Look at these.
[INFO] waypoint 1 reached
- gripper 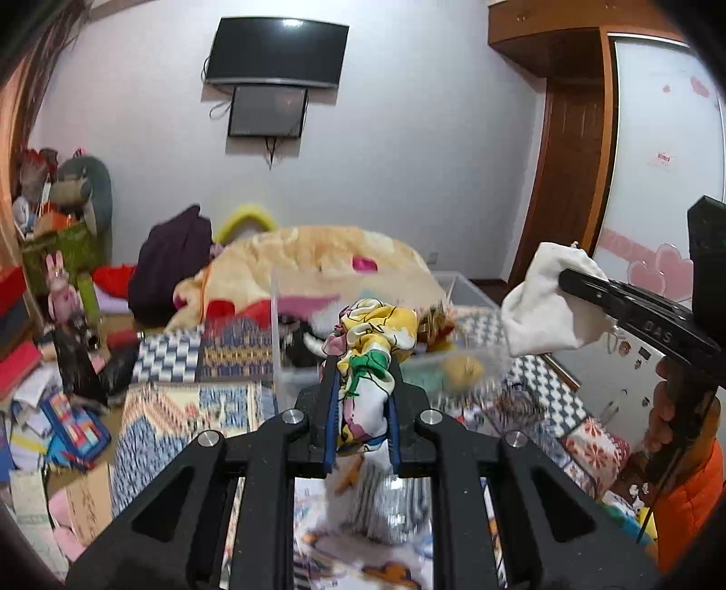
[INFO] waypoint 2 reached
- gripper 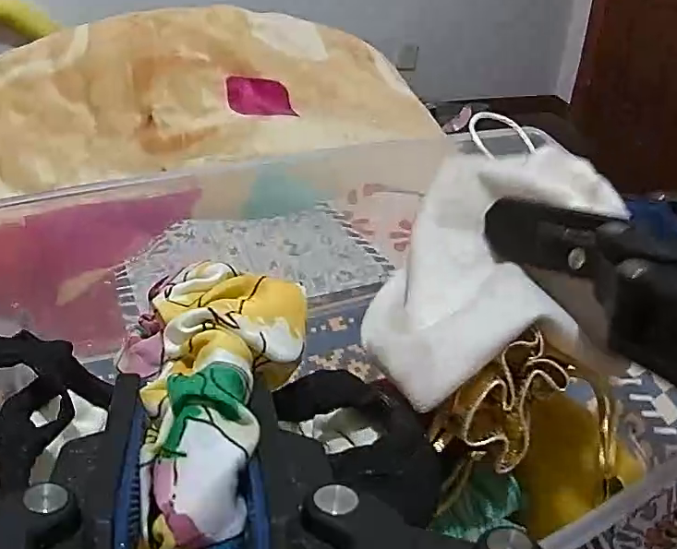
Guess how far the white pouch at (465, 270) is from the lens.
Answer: Approx. 15.8 cm
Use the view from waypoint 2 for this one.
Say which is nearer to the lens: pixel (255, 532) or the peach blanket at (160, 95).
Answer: Pixel (255, 532)
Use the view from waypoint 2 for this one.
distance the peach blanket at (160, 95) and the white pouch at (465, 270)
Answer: Approx. 57.2 cm
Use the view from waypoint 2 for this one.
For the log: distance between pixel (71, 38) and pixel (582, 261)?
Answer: Approx. 71.9 cm
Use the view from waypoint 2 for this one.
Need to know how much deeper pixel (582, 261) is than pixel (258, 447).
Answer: Approx. 2.8 cm
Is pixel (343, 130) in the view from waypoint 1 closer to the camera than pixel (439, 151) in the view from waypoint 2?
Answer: Nope
